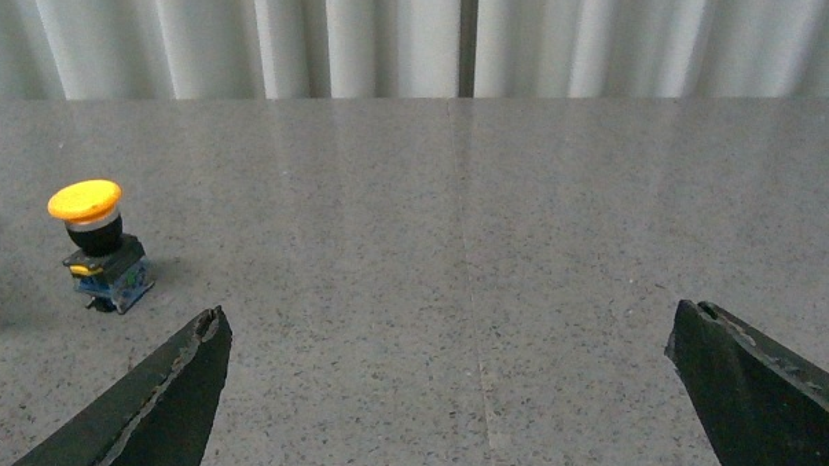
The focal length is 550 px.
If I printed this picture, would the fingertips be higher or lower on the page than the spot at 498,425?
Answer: Higher.
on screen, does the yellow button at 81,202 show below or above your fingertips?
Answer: Above.
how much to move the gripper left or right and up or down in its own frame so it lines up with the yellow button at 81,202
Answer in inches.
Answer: Left by 7.3 inches, then down by 3.4 inches.
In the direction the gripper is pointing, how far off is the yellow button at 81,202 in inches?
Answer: 7.5 inches.
